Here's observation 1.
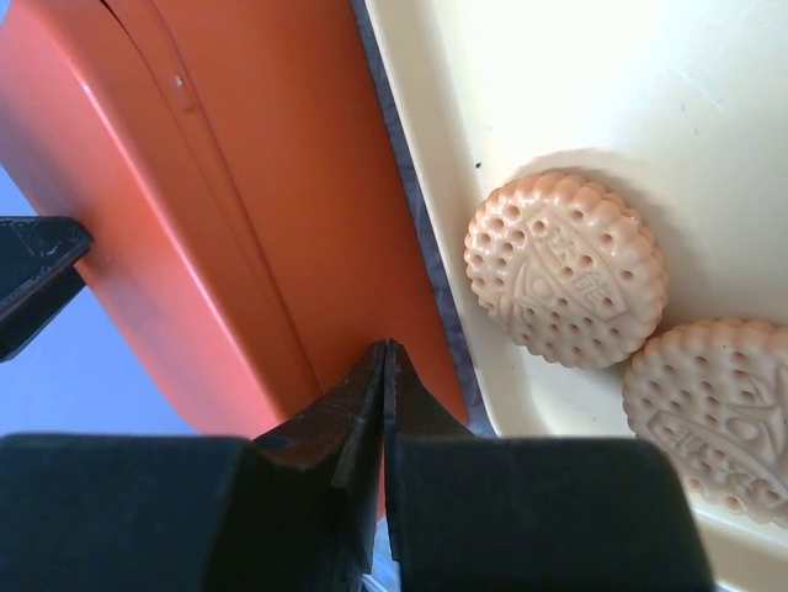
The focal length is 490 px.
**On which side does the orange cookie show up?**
Right

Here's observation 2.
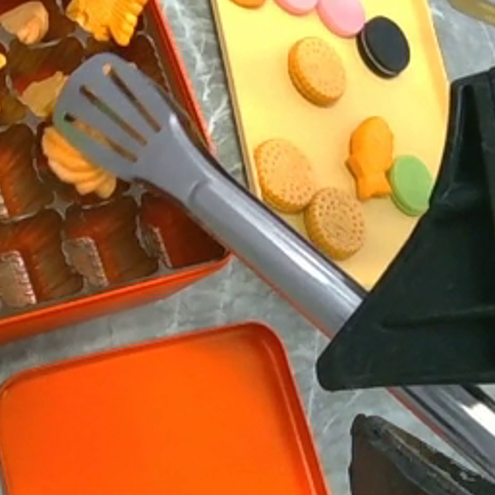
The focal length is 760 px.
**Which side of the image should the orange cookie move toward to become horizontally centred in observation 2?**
Right

